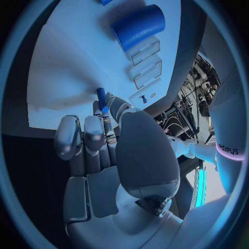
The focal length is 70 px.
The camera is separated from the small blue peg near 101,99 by 11.8 centimeters.
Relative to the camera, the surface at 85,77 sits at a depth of 10.0 centimeters.
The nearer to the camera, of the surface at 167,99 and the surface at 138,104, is the surface at 138,104.
